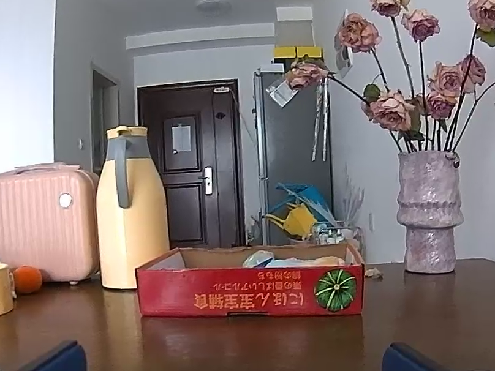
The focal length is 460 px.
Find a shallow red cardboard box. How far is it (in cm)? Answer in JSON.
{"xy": [185, 281], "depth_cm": 64.7}
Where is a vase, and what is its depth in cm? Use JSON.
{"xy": [430, 212], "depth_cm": 82.2}
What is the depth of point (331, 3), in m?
2.83
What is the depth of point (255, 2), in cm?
398.0
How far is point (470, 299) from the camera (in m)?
0.64
